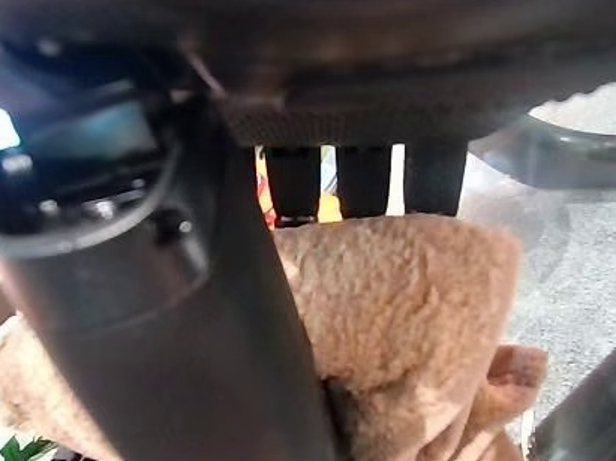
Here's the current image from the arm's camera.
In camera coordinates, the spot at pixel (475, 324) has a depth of 6.9 centimeters.
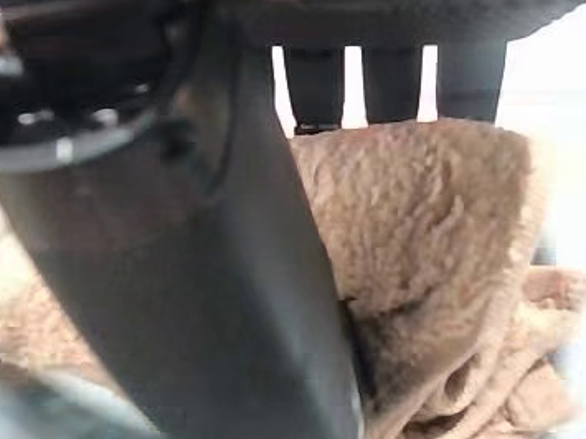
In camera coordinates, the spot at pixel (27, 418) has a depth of 22.5 centimeters.
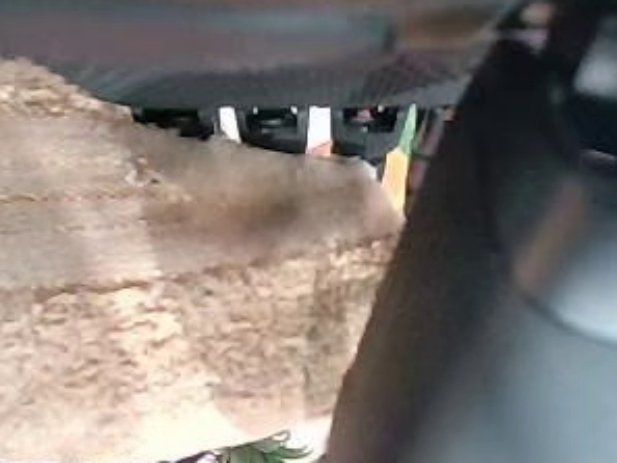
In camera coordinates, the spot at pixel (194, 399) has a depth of 10.0 centimeters.
